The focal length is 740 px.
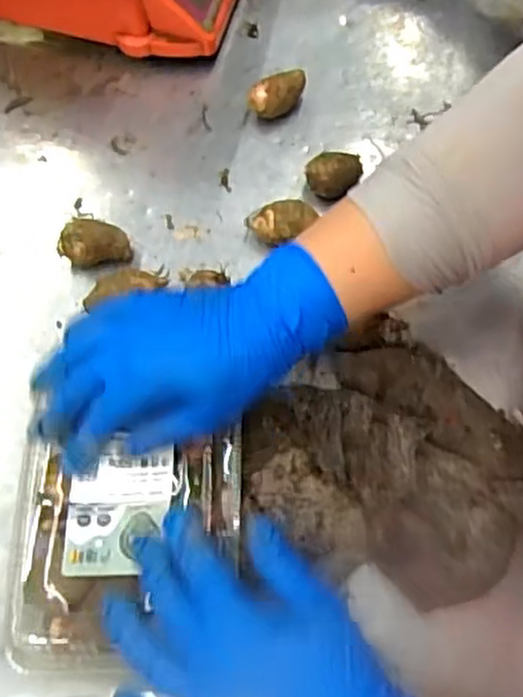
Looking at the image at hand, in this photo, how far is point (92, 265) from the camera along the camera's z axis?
55.8 centimetres

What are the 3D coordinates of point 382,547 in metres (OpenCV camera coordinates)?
(0.074, 0.118, 0.456)

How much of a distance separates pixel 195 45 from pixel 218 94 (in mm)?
42

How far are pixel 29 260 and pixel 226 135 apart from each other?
0.595 ft

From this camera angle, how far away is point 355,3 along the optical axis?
621mm

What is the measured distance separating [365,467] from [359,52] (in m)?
0.352

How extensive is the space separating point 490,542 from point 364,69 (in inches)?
15.15

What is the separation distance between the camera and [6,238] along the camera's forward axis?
0.581 m

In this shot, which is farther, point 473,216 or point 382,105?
point 382,105

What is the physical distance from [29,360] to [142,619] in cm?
22.0

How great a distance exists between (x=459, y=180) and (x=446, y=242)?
3.5 cm

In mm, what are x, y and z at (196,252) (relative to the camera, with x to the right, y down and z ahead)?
(-48, -76, 562)

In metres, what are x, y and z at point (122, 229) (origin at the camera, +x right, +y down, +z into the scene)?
(-0.105, -0.093, 0.570)

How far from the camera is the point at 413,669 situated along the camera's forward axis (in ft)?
1.684

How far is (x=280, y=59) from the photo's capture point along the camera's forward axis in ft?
1.964

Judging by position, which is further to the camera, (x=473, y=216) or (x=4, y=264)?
(x=4, y=264)

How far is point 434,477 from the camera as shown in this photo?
460 mm

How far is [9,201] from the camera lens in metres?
0.590

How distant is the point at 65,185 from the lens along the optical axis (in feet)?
1.922

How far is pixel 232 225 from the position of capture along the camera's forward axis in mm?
567
